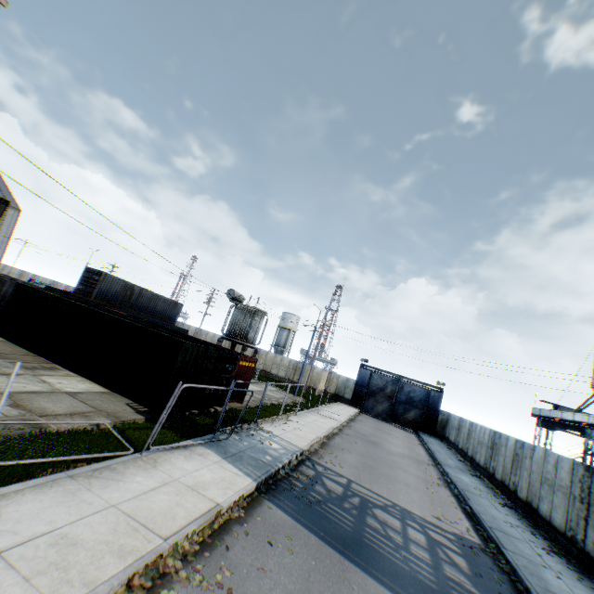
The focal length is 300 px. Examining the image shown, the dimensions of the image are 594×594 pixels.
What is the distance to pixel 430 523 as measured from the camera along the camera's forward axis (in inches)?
414

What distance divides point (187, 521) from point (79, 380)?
9.96 m

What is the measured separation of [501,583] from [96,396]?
14.4m

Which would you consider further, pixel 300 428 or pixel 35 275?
pixel 35 275

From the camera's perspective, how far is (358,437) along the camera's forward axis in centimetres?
2192

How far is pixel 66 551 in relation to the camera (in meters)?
4.49

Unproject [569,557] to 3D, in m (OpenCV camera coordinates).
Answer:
(10.07, 9.63, 10.98)

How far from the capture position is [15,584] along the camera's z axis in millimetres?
3795

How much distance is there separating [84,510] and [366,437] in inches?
823

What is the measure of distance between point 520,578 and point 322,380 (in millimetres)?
33316

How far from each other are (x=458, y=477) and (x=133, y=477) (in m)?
19.5

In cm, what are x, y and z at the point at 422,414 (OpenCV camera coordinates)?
(1649, 1539, 3894)

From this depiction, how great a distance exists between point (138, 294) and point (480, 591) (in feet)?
114

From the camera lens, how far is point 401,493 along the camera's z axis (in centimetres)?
1276

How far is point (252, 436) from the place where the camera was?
1312cm

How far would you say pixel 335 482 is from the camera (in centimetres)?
1153

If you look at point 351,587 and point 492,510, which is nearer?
point 351,587

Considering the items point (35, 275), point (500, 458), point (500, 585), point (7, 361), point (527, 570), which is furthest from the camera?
point (35, 275)

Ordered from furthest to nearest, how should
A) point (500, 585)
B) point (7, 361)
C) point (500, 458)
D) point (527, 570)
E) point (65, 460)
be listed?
point (500, 458), point (7, 361), point (527, 570), point (500, 585), point (65, 460)

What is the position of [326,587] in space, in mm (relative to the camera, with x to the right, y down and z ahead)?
(573, 5688, 5824)

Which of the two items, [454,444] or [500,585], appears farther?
[454,444]

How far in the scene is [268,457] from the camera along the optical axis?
11258mm

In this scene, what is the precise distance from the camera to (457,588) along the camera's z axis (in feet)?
23.6
